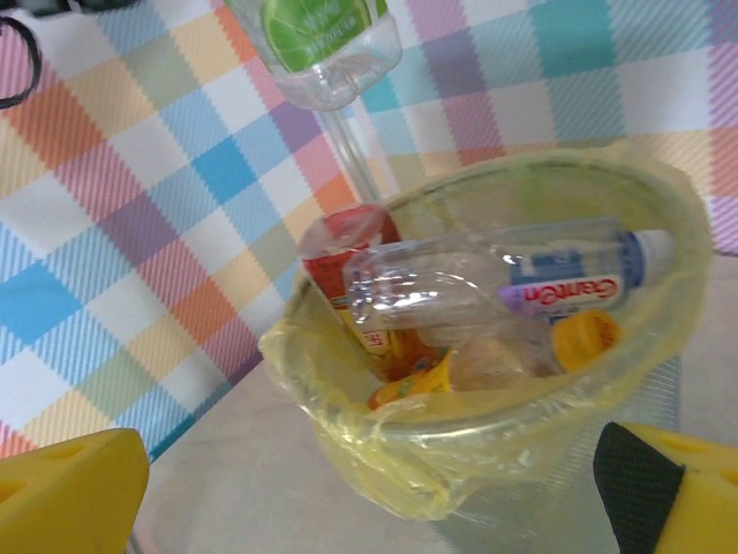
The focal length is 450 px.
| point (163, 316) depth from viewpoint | 74.3 centimetres |
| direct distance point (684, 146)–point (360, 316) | 48.5 centimetres |
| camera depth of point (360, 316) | 27.3 centimetres |
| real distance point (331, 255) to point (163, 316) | 54.3 centimetres |
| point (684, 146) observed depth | 52.3 centimetres |
